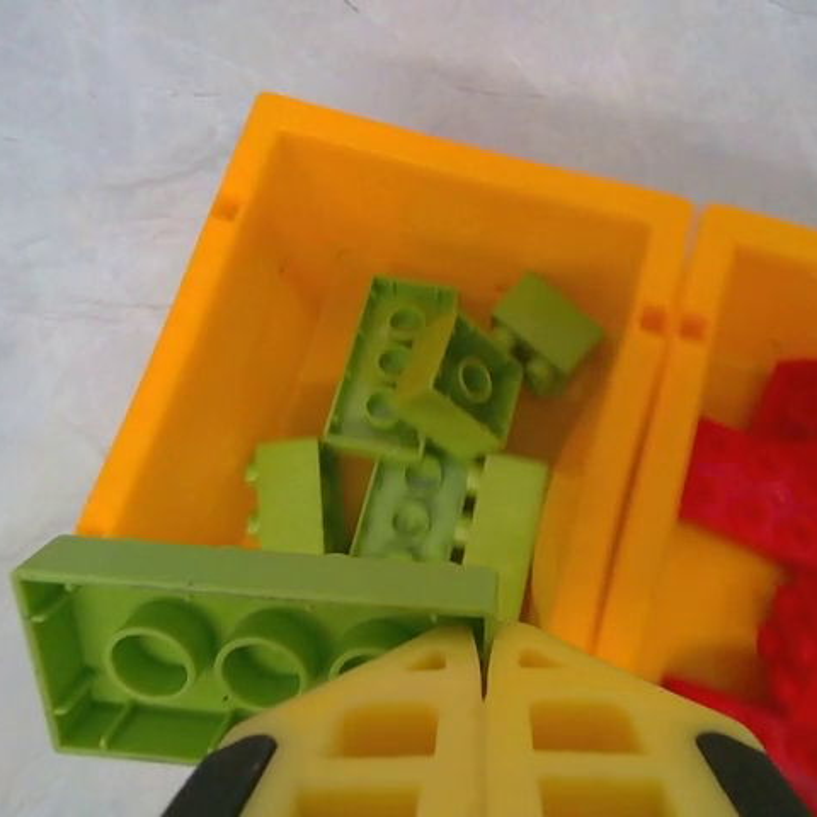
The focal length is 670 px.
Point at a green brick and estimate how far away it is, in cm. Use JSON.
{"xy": [365, 426], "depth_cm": 20.9}
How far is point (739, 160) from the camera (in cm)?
25.8
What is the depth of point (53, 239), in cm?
25.6
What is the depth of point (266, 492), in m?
0.200
